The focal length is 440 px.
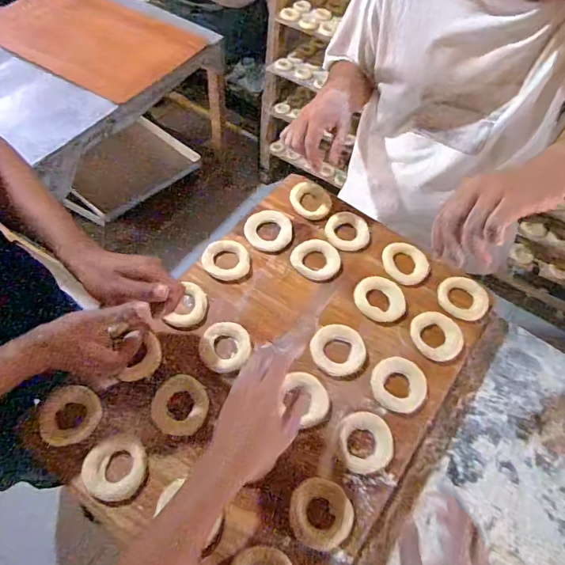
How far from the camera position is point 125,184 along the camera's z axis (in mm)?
1746

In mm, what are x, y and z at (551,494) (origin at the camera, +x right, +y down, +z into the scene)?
(384, 302, 632)

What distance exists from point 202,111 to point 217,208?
0.49 m

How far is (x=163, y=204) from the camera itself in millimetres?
1931

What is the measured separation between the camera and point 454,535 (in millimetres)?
451

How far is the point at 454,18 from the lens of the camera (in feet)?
2.29

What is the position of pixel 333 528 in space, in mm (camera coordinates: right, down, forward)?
(61, 297, 533)

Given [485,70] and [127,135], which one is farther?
[127,135]

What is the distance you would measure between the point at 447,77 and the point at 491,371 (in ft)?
1.65

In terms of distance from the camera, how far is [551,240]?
157.5 centimetres

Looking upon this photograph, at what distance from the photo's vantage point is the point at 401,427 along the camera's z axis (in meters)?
0.61

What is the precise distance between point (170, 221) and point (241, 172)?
1.497ft

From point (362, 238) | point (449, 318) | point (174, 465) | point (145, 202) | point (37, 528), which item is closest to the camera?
point (174, 465)

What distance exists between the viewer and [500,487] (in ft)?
2.06

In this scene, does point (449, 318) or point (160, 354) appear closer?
point (160, 354)

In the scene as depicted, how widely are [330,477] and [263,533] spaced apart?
0.10 metres

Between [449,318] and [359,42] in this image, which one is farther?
[359,42]

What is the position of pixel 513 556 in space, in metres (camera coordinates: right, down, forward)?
(0.288, 0.343, 0.553)

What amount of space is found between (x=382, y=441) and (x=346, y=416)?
0.06 m

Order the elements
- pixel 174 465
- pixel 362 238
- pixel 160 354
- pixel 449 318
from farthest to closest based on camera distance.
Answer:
pixel 362 238
pixel 449 318
pixel 160 354
pixel 174 465

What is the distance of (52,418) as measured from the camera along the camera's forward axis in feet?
1.91

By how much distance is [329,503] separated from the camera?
54.5 centimetres

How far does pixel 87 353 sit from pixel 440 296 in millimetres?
540
